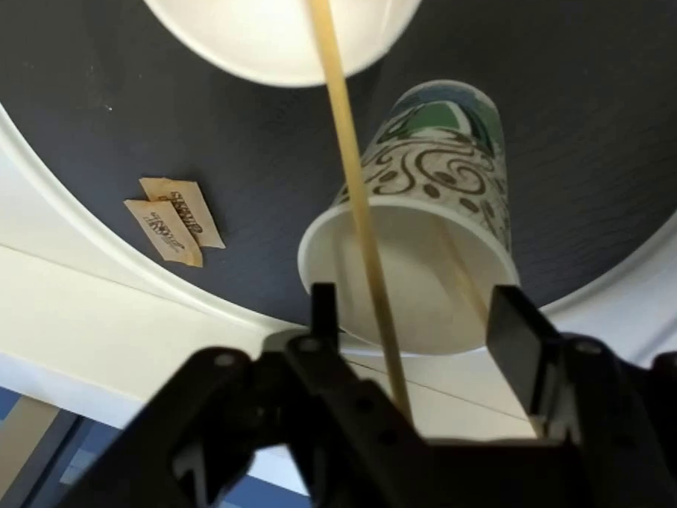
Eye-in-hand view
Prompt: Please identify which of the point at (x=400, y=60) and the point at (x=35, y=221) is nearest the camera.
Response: point at (x=400, y=60)

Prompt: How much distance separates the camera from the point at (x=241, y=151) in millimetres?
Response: 342

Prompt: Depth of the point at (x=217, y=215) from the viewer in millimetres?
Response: 390

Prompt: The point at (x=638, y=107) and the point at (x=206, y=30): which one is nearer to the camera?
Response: point at (x=206, y=30)

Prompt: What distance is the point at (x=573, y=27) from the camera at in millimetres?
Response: 241

